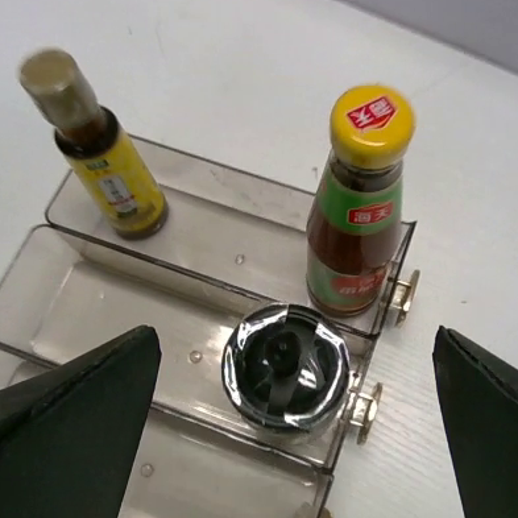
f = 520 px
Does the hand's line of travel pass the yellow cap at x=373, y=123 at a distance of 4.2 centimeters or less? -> yep
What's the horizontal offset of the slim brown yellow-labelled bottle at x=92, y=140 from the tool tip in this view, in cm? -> About 11.8 centimeters left.
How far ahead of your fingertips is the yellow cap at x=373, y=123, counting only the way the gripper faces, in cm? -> 9.1 centimeters or so.
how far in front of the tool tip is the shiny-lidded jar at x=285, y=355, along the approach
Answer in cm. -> 3.0 centimeters or so.
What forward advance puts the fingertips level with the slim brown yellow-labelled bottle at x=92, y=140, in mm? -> 158 millimeters along the approach axis.
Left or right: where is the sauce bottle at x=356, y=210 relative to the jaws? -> Easy: right.
